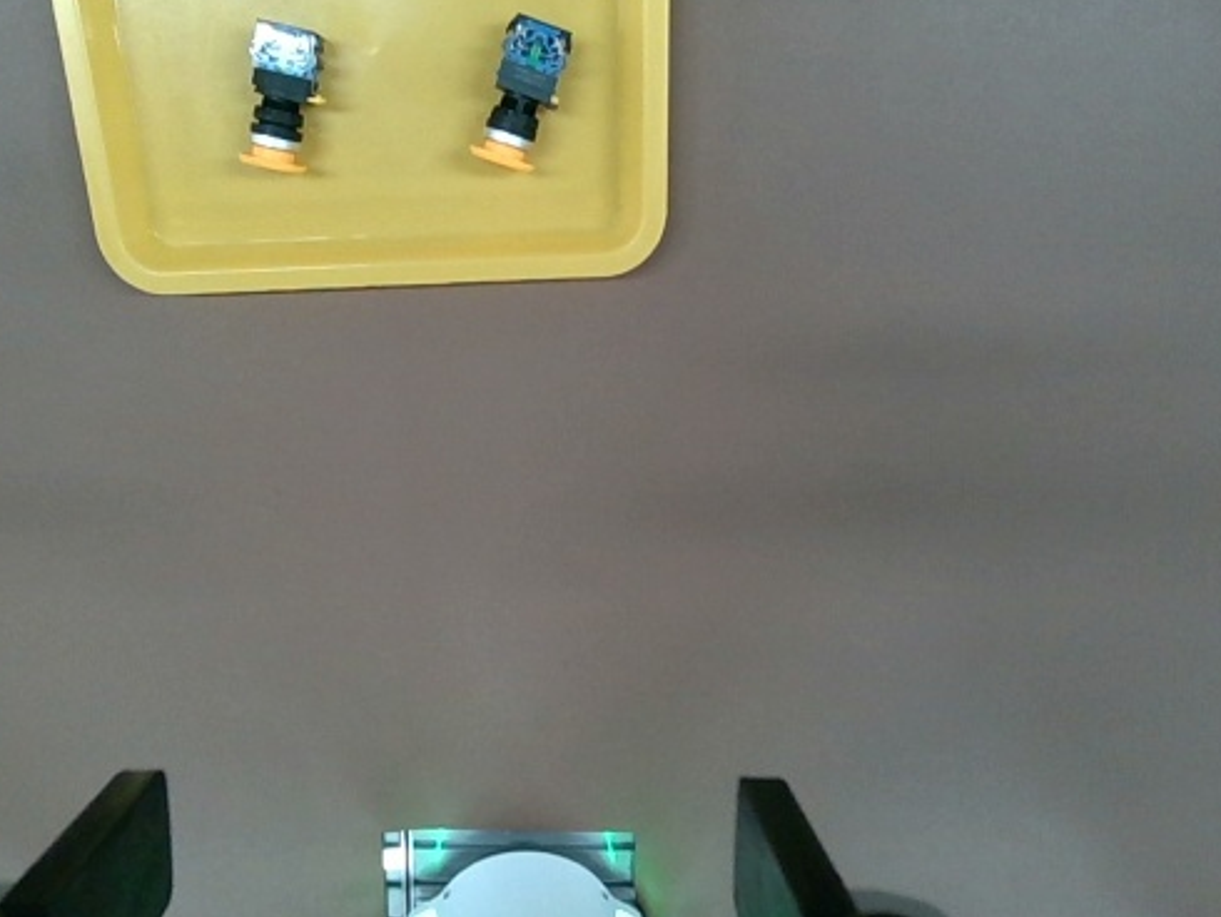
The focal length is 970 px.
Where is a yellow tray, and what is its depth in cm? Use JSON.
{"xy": [397, 220], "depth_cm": 58.8}
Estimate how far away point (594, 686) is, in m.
0.699
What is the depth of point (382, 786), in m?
0.728
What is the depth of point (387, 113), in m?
0.567
